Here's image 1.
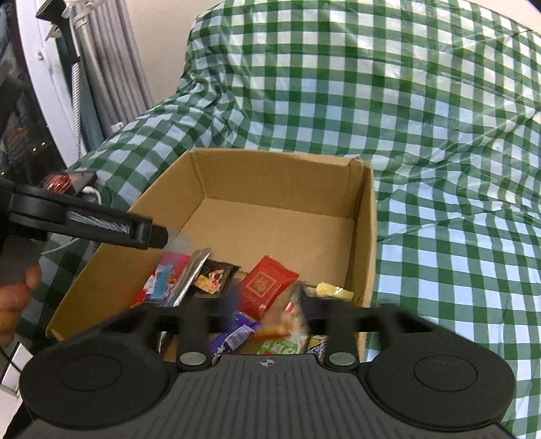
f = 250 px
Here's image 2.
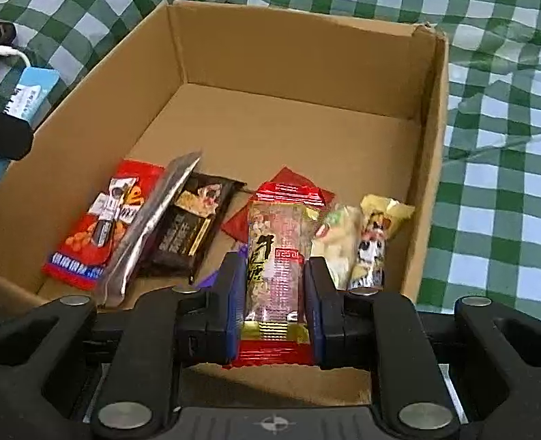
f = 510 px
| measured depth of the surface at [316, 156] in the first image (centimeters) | 33 |
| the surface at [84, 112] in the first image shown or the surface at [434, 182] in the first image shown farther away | surface at [84, 112] in the first image shown |
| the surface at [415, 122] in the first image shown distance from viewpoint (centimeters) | 43 |
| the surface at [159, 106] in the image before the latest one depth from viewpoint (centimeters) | 50 |
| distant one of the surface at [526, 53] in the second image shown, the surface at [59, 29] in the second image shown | surface at [526, 53] in the second image shown |
